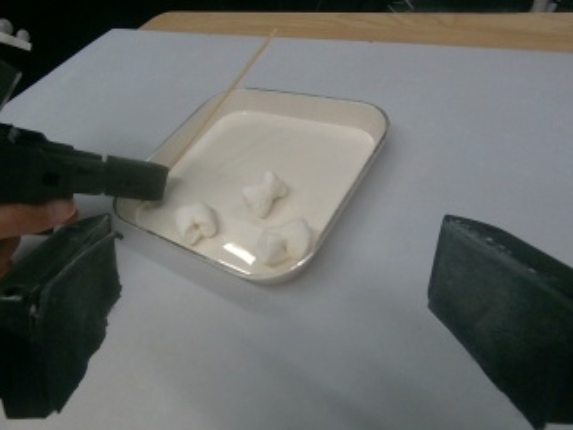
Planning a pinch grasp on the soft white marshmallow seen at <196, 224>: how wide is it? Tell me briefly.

roughly 23 millimetres

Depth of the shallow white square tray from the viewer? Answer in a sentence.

It's about 278 millimetres away.

